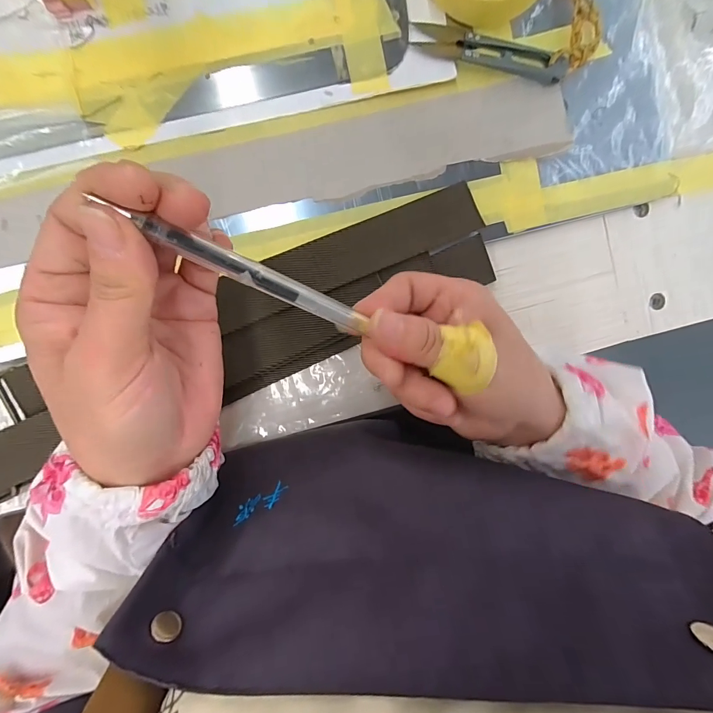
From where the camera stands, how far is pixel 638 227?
26.6 centimetres

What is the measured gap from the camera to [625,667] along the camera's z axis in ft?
0.390

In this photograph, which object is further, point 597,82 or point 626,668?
point 597,82

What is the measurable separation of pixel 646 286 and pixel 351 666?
0.301 meters

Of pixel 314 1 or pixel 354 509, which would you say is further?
pixel 314 1

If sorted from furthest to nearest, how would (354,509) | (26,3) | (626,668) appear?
(26,3), (354,509), (626,668)

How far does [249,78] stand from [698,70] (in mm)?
308

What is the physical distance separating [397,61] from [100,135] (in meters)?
0.194

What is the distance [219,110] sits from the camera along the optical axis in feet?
0.766

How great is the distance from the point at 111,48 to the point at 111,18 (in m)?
0.017

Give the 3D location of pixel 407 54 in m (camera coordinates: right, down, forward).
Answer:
(0.033, -0.196, 0.238)

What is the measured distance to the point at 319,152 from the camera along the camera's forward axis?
0.783 ft

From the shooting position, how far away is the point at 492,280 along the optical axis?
255 mm

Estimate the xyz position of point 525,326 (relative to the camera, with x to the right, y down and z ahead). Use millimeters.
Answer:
(122, -22, 265)

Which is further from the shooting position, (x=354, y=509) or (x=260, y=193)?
(x=260, y=193)

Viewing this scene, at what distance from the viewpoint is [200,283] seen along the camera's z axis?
16.8cm

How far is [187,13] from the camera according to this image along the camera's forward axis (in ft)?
0.754

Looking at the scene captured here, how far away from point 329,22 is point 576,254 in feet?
0.739

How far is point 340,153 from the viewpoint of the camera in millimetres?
239

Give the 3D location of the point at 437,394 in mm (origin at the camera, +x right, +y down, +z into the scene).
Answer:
(37, 17, 169)

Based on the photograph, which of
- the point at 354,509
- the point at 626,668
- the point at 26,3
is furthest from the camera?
the point at 26,3

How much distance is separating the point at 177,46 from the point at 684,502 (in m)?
0.413

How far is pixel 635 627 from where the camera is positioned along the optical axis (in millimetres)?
129
